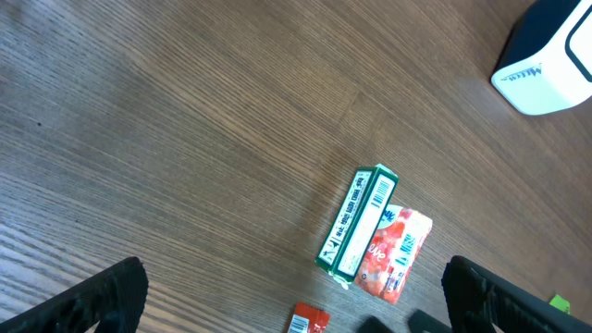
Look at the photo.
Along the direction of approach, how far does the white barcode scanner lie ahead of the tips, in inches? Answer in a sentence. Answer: Moving straight along its axis, the tool tip reaches the level of the white barcode scanner after 9.7 in.
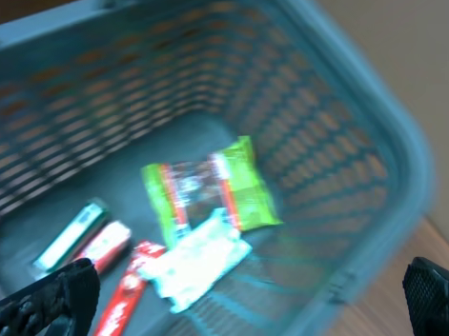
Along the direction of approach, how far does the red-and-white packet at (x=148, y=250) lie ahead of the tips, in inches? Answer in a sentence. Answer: Moving straight along its axis, the tool tip reaches the level of the red-and-white packet at (x=148, y=250) after 9.8 in.
